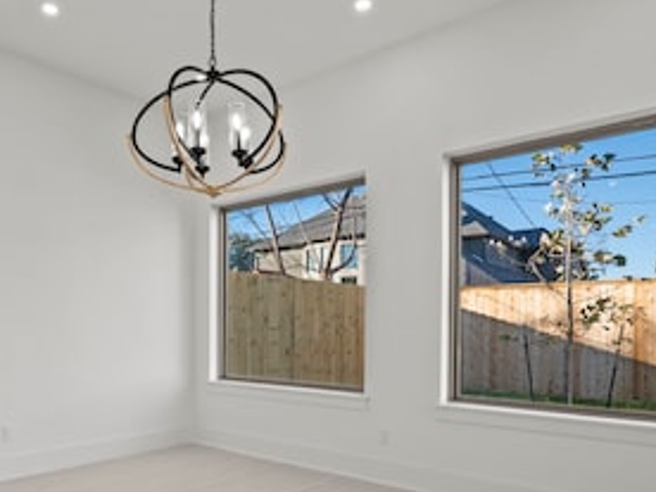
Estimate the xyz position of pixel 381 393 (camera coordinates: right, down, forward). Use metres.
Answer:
(0.36, 1.09, 4.33)

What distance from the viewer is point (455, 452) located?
3.95 metres

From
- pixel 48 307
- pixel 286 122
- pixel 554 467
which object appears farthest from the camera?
pixel 286 122

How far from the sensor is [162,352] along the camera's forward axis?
5.24 meters

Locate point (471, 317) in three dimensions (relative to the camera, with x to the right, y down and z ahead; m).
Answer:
(0.94, 0.51, 4.22)

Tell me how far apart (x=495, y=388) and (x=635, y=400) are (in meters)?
0.78

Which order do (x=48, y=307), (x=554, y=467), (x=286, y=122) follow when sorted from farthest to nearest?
(x=286, y=122)
(x=48, y=307)
(x=554, y=467)

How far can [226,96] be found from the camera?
532 cm

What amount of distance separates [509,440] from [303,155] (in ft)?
8.62

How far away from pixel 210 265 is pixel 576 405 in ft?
10.7

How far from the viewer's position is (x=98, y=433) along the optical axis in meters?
4.60

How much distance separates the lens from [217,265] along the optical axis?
563 cm

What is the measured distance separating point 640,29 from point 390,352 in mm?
2344

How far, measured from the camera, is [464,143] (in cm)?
422

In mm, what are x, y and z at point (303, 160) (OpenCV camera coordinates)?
(-242, -650, 4961)

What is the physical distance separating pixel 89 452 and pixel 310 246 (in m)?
2.52

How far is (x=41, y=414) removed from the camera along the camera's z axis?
4.20 m

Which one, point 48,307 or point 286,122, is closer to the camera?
point 48,307

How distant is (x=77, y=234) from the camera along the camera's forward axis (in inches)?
184

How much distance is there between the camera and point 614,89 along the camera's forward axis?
3.75 m

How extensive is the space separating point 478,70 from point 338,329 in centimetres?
210

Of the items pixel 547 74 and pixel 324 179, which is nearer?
pixel 547 74
